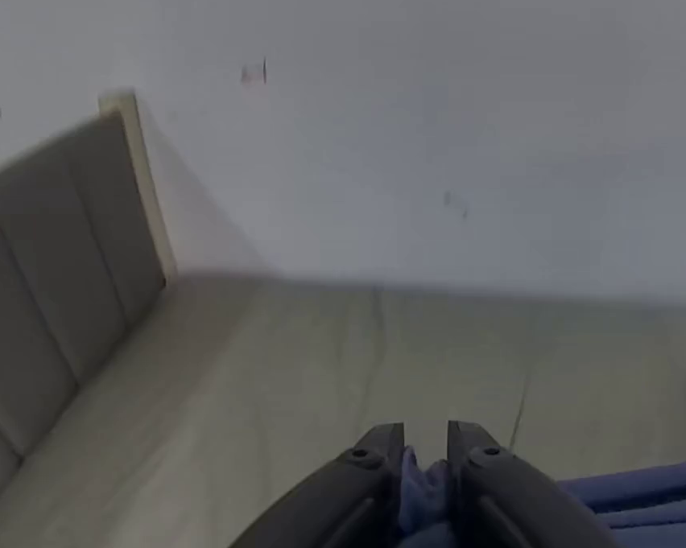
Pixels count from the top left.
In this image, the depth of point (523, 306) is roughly 76 cm.
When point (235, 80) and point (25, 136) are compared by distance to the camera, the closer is point (235, 80).
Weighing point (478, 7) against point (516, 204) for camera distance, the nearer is point (478, 7).
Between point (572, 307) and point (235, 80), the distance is 70 cm.
